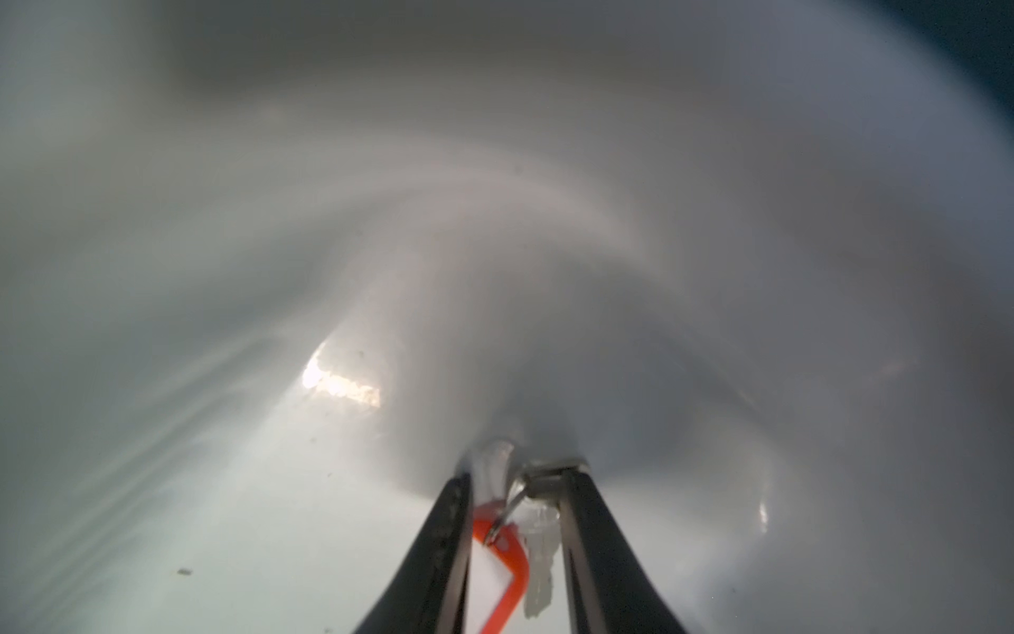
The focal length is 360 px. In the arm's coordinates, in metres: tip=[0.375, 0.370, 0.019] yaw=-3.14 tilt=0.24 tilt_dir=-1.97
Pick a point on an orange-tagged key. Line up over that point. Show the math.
Orange-tagged key: pixel (507, 540)
Going straight down, the gripper lands at: (506, 511)
Offset right in the image ≈ 0.000 m
Offset up in the image ≈ -0.005 m
Image right, in the arm's axes = (cos(yaw), sin(yaw)) = (cos(-3.14), sin(-3.14)) = (-1.000, -0.002)
Image up, in the arm's axes = (-sin(yaw), cos(yaw)) = (0.002, -1.000)
Move = offset right × image right + offset up × image up = 0.000 × (-1.000, -0.002) + (-0.005) × (0.002, -1.000) = (0.000, 0.005) m
Target = tip + move = (0.375, 0.370) + (0.000, 0.005) = (0.375, 0.375) m
Length of the move = √(0.000² + 0.005²) = 0.005 m
Lined up before moving (within 0.02 m)? 0.005 < 0.02, so yes
